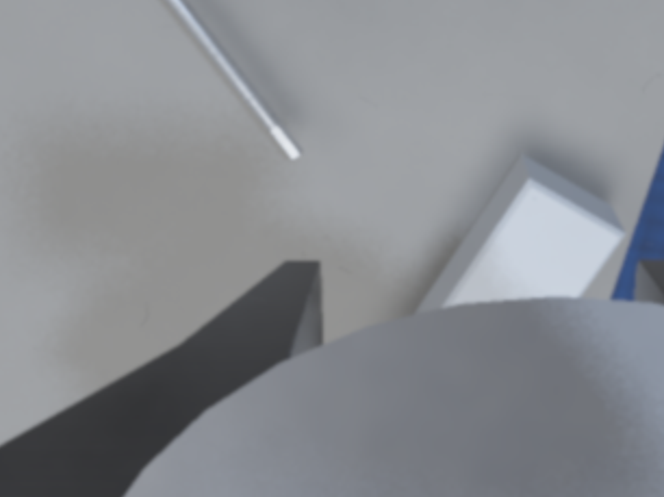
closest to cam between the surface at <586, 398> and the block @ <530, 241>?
the surface at <586, 398>

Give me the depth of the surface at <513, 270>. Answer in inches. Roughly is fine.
10 inches

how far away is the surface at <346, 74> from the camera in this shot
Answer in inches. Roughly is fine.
10 inches

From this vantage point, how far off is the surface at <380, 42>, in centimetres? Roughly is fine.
25 centimetres

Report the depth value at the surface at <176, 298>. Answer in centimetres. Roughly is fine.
29 centimetres

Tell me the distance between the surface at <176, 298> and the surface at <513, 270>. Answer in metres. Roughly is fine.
0.10 metres

